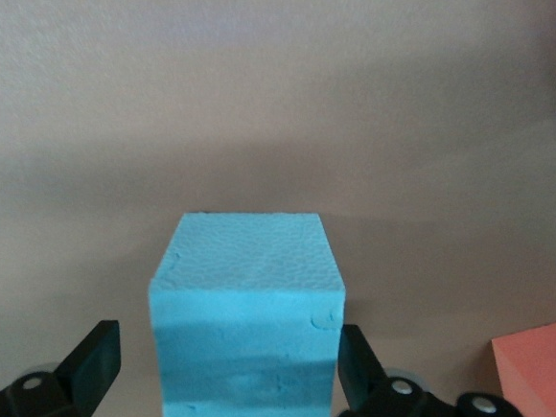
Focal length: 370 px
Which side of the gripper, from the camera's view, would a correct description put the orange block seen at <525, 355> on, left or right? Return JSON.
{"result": "right"}

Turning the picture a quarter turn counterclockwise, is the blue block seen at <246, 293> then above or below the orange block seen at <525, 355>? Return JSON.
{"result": "below"}

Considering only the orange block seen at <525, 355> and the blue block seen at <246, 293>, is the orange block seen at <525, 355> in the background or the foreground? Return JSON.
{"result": "the background"}

